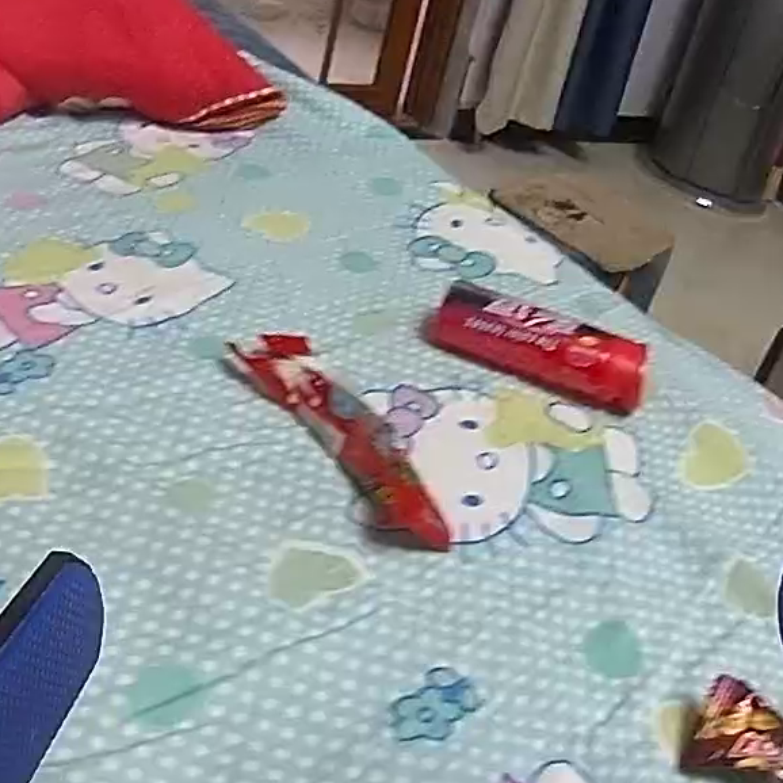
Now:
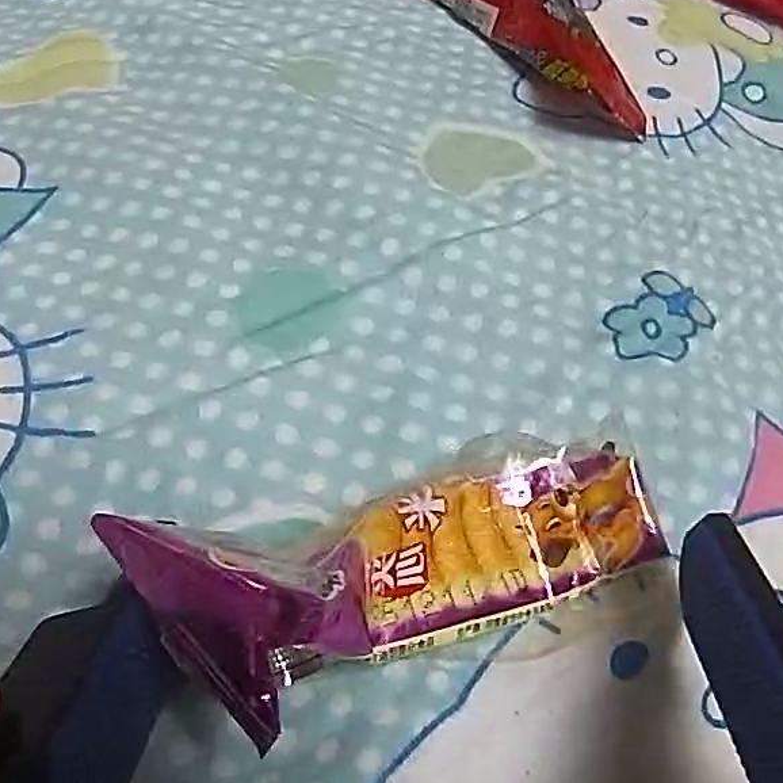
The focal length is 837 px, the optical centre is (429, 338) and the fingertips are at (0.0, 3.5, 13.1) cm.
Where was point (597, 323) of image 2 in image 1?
[385, 711]
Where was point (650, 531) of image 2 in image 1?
out of view
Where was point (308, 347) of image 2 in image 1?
[177, 725]
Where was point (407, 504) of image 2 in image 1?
out of view
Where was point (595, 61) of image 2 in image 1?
[408, 495]
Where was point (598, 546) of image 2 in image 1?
out of view
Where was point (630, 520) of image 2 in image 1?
out of view
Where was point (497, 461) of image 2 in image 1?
out of view
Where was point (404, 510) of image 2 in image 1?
out of view
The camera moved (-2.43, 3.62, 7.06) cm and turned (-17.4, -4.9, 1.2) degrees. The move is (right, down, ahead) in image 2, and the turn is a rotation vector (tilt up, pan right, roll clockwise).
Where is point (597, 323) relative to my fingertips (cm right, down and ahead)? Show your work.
Match in image 1: (385, 711)
Lens distortion: large, but it has little effect on this depth
Without the rotation = (385, 711) rotated by (17.4, 4.9, -1.2) degrees = (462, 435)
Parallax in x = 462 − 597 = -135 px
Pixels from centre = 462 − 429 = 33 px
Depth = (focal length × move right − pixels from centre × move ahead) ÷ parallax = (837 × (-2.43) − 33 × 7.06) ÷ (-135) = (-2033.91 − 232.98) ÷ (-135) = -2266.89 ÷ (-135) = 16.8 cm
Right of the camera = (x − centre x) × depth ÷ focal length = (597 − 429) × 16.8 ÷ 837 = 3.4 cm
Down from the camera = (y − centre y) × depth ÷ focal length = (323 − 338) × 16.8 ÷ 837 = -0.3 cm
From the fingertips = (right, down, depth) − fingertips = (3.4, -0.3, 16.8) − (0.0, 3.5, 13.1) = (3.4, -3.8, 3.7) cm
Between the fingers? no
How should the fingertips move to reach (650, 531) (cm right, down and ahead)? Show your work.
Match in image 1: out of view, so can't triangulate
Estimated depth ≈ 12.5 cm
Right of the camera ≈ 3.5 cm
Down from the camera ≈ 3.0 cm
From the fingertips = (right, down, depth) − fingertips = (3.5, 3.0, 12.5) − (0.0, 3.5, 13.1) = (3.5, -0.5, -0.6) cm
Between the fingers? maybe
